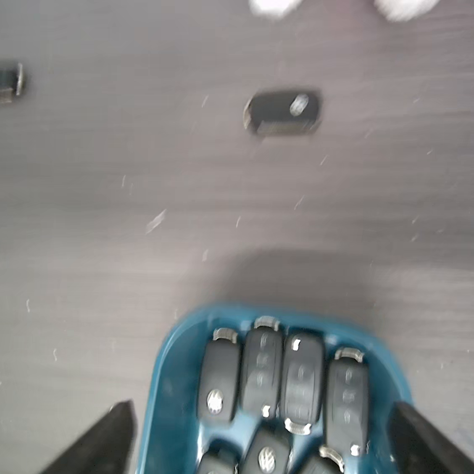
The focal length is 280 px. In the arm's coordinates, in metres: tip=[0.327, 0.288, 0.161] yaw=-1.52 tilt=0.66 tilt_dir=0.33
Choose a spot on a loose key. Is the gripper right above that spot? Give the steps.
Loose key: at (283, 111)
Where the gripper would land: (307, 353)
Error right in the picture ≈ -0.018 m
Error up in the picture ≈ 0.194 m
Picture right, in the arm's axes = (cos(yaw), sin(yaw)) = (cos(-1.52), sin(-1.52)) = (0.051, -0.999)
Picture up, in the arm's axes = (-sin(yaw), cos(yaw)) = (0.999, 0.051)
Move = error right × picture right + error up × picture up = -0.018 × (0.051, -0.999) + 0.194 × (0.999, 0.051) = (0.193, 0.028) m
Target = tip + move = (0.327, 0.288) + (0.193, 0.028) = (0.520, 0.316) m
Length of the move = √(0.193² + 0.028²) = 0.195 m
Lined up (within 0.02 m)? 0.195 ≥ 0.02, so no
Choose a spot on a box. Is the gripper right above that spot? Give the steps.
Box: at (172, 392)
Where the gripper would land: (307, 353)
Error right in the picture ≈ -0.091 m
Error up in the picture ≈ -0.023 m
Picture right, in the arm's axes = (cos(yaw), sin(yaw)) = (cos(-1.52), sin(-1.52)) = (0.051, -0.999)
Picture up, in the arm's axes = (-sin(yaw), cos(yaw)) = (0.999, 0.051)
Move = error right × picture right + error up × picture up = -0.091 × (0.051, -0.999) + (-0.023) × (0.999, 0.051) = (-0.028, 0.090) m
Target = tip + move = (0.327, 0.288) + (-0.028, 0.090) = (0.299, 0.378) m
Length of the move = √((-0.028)² + 0.090²) = 0.094 m
Lined up (within 0.02 m)? 0.094 ≥ 0.02, so no
